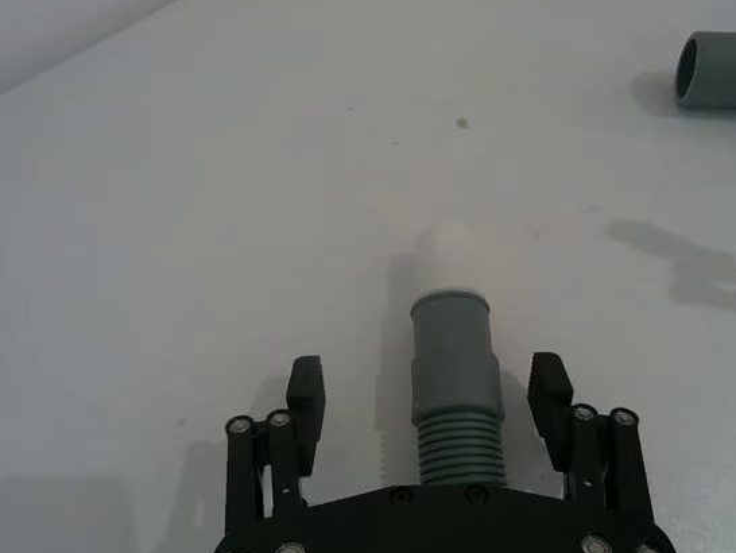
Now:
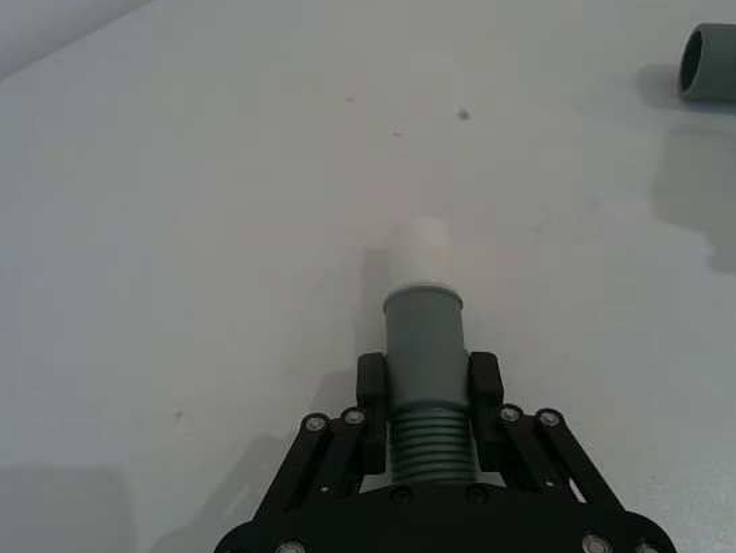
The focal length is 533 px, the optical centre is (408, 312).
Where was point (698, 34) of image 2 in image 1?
[693, 42]
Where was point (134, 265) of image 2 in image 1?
[136, 270]
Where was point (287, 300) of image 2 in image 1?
[288, 305]
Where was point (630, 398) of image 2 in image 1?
[628, 402]
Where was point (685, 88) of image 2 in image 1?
[681, 95]
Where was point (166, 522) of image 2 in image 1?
[167, 525]
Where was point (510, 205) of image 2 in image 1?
[509, 211]
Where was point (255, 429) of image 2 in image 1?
hidden
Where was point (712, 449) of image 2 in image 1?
[710, 453]
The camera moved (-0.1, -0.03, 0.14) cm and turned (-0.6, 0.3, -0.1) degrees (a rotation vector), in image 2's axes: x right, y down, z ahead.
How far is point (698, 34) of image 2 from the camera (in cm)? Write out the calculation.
Match in image 1: (693, 42)
Lens distortion: small
Without the rotation = (693, 42) rotated by (0.6, -0.3, 0.1) degrees = (691, 36)
Shift in x = 691 - 698 = -7 px, too small to triangulate
Depth ≈ 22.4 cm
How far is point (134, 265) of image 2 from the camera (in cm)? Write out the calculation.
Match in image 1: (136, 270)
Lens distortion: small
Without the rotation = (136, 270) rotated by (0.6, -0.3, 0.1) degrees = (132, 264)
Shift in x = 132 - 134 = -2 px, too small to triangulate
Depth ≈ 19.3 cm
